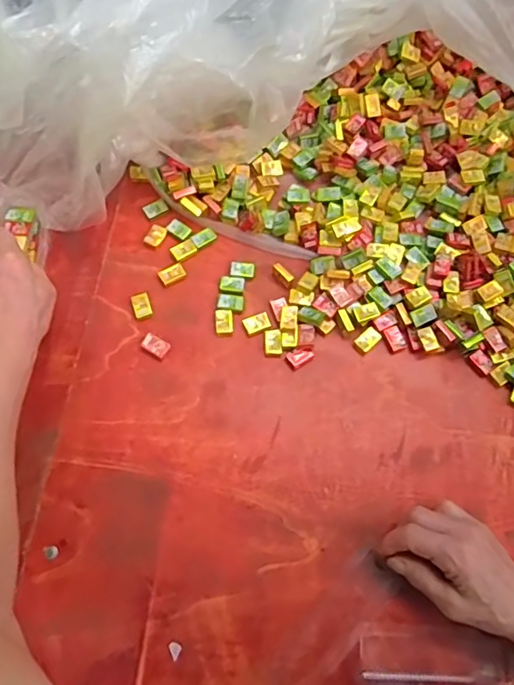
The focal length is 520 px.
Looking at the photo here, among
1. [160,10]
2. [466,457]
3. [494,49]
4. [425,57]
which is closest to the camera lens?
[160,10]

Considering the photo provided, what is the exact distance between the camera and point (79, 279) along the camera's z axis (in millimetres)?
552

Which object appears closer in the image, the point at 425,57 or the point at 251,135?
the point at 251,135

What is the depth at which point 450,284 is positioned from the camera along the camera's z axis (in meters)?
0.530

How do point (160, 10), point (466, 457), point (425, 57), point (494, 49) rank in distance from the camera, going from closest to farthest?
point (160, 10) → point (466, 457) → point (494, 49) → point (425, 57)

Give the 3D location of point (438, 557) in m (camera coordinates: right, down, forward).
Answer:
(0.141, 0.167, 0.401)

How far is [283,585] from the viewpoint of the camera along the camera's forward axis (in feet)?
1.478

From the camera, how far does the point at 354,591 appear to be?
451mm

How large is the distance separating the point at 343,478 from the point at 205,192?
333 mm

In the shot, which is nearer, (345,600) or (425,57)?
(345,600)

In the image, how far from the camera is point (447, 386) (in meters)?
0.516

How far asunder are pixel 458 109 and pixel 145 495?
572mm

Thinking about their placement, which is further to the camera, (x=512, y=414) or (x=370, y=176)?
(x=370, y=176)

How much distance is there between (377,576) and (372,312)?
0.807 ft

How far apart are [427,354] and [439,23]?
36.4 centimetres

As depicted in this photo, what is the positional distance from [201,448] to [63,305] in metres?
0.206

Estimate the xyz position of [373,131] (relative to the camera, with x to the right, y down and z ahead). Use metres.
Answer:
(0.137, -0.249, 0.595)

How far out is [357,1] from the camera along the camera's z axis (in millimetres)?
514

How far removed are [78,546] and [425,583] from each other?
11.51 inches

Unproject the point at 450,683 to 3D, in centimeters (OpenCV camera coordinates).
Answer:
(15.8, 27.8, 42.4)

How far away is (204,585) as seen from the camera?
1.472 ft

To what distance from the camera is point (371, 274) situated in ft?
1.792

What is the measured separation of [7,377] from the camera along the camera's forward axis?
16.14 inches
